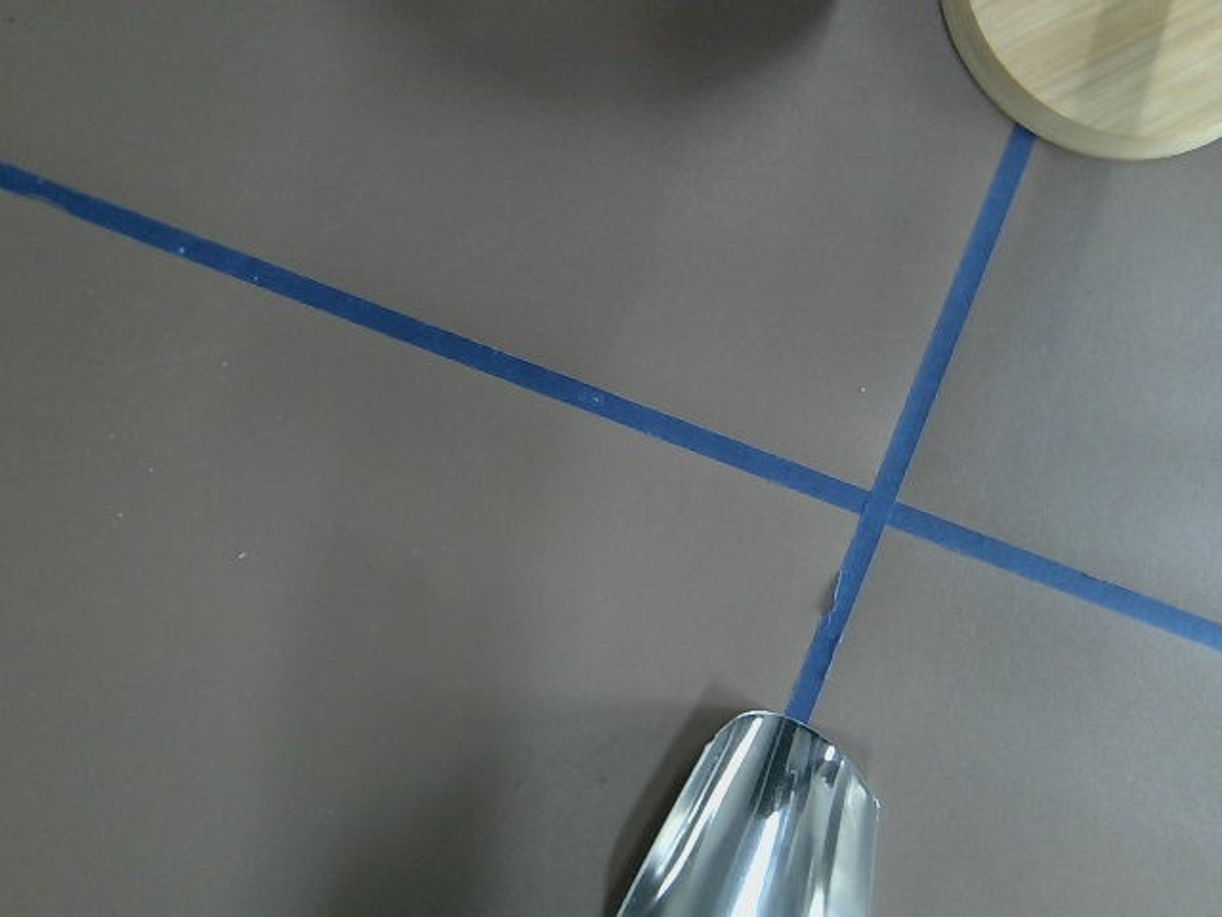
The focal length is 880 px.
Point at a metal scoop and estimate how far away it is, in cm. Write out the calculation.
Pixel: (770, 830)
Edge pixels: (669, 814), (877, 814)
Apparent size = 877 - 669 = 208 px
Physical size ≈ 8.1 cm
Depth = focal length × physical size / apparent size = 880 × 8.1 / 208 = 34.3 cm
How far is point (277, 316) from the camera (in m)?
0.340
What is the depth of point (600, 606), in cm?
34.4
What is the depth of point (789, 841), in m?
0.328
